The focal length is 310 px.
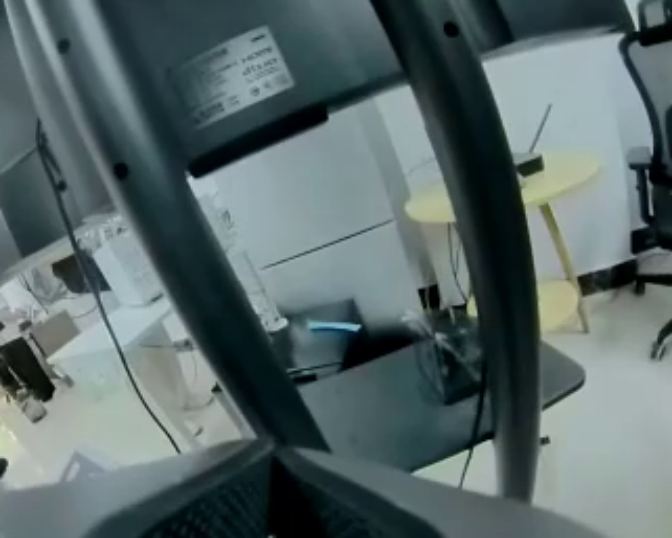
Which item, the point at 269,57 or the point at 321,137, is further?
the point at 321,137

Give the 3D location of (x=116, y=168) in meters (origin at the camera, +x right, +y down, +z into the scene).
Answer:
(-0.128, -0.062, 0.156)

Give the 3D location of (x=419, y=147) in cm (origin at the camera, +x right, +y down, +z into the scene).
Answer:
(36.4, -51.1, 131.9)

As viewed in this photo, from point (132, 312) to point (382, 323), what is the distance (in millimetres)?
922

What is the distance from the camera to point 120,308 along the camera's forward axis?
3.540ft

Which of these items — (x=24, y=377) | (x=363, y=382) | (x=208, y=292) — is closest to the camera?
(x=208, y=292)

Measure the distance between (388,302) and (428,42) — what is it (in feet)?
3.507

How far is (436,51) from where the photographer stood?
0.591ft

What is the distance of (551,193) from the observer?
2.349ft

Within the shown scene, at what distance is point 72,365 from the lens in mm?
834

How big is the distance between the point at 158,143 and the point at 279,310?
1.104 metres

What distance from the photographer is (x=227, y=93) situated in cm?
24.1

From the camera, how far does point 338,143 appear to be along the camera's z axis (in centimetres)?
102.5

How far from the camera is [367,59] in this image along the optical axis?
253 millimetres

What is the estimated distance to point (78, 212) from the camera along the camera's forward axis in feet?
0.833

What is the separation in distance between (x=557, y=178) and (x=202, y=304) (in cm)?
93.9

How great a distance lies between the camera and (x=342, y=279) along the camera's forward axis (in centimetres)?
117.9

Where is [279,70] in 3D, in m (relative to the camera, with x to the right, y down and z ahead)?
(-0.043, -0.170, 0.243)

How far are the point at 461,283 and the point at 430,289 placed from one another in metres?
0.144

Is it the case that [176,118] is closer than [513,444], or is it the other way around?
[176,118]

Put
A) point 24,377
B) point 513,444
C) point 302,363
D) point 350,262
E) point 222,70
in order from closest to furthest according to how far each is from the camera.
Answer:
point 222,70 → point 513,444 → point 302,363 → point 350,262 → point 24,377

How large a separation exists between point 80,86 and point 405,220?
115.4cm

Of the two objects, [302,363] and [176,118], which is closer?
[176,118]
